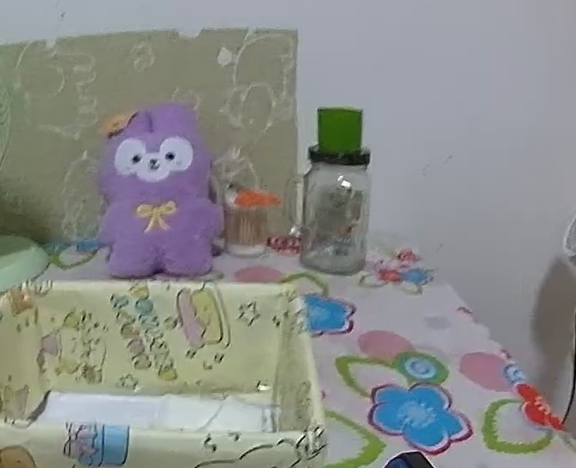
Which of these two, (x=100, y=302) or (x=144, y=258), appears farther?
(x=144, y=258)

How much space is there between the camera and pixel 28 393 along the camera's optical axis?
1.025ft

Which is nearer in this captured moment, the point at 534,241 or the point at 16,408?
the point at 16,408

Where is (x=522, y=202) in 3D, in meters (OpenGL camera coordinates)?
(0.376, 0.058, -0.790)

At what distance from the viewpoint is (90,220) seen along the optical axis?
2.285 ft

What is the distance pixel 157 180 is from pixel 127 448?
1.394 feet

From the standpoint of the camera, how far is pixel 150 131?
0.625 metres

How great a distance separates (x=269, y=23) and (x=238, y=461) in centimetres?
58.5

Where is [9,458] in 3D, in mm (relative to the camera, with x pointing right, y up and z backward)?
(-117, -96, -190)

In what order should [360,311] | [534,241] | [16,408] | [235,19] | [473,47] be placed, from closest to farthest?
[16,408]
[360,311]
[235,19]
[473,47]
[534,241]

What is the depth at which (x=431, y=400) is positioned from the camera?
39.2cm

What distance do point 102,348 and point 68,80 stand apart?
0.438m

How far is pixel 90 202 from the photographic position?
0.688 m

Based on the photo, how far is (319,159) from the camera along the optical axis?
23.16 inches

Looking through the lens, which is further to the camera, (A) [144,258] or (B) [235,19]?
(B) [235,19]

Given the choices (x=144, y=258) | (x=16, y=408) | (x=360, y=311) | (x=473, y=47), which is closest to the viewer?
(x=16, y=408)

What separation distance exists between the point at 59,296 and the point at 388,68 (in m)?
0.544

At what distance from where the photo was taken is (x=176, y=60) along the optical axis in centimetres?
65.3

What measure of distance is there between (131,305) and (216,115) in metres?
0.405

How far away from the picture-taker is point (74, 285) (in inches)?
13.00

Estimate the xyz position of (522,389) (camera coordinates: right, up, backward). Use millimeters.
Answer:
(206, -122, -411)

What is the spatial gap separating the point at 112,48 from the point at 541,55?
0.621m

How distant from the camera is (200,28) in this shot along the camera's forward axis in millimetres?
645
